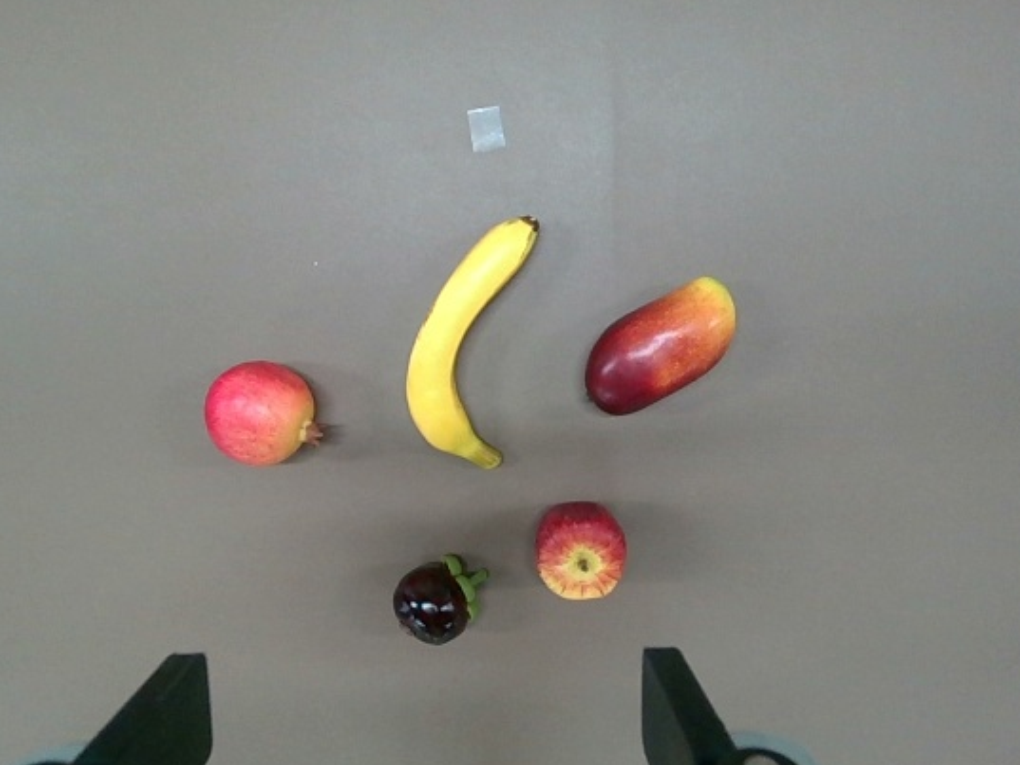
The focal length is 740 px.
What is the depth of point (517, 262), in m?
0.523
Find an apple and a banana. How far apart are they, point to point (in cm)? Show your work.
Apple: pixel (580, 549), depth: about 52.4 cm
Banana: pixel (437, 352), depth: about 52.9 cm
Difference across the image: about 17.4 cm
Depth difference = 52.9 - 52.4 = 0.5 cm
Straight-line distance = sqrt(difference across the image^2 + depth difference^2) = sqrt(17.4^2 + 0.5^2) = 17.4 cm
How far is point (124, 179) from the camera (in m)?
0.562
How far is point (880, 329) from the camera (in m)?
0.542
